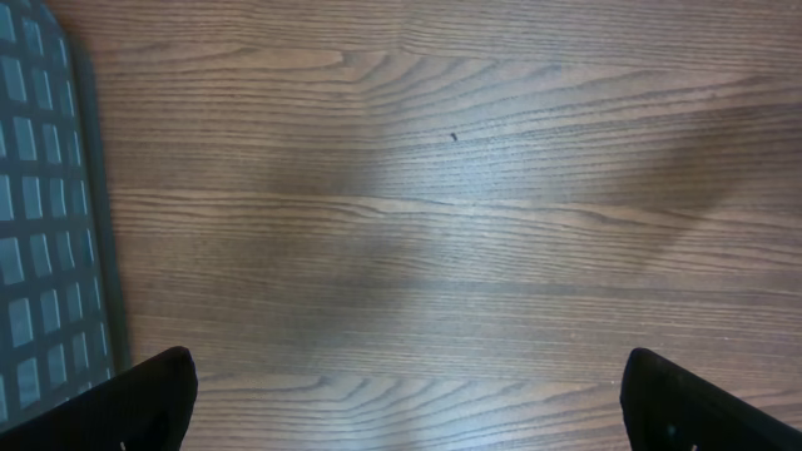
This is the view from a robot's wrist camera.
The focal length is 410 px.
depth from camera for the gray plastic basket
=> 11.1 inches
